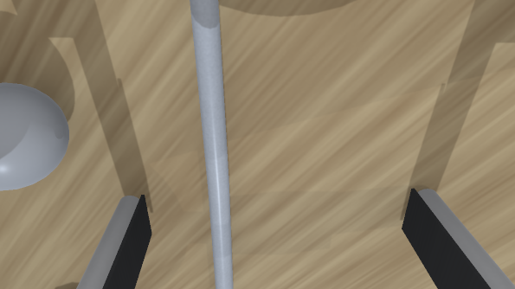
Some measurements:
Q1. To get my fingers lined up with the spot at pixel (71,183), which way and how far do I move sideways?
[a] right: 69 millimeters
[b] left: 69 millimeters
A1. b

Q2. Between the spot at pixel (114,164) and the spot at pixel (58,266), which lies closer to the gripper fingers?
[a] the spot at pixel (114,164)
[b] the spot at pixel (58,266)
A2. a

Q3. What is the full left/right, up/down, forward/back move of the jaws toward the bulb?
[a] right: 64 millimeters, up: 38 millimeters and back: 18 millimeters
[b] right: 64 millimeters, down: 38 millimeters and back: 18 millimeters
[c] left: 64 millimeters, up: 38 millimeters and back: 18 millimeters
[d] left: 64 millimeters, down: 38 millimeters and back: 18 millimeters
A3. c

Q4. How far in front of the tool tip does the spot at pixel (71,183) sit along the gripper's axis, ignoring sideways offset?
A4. 6 millimeters

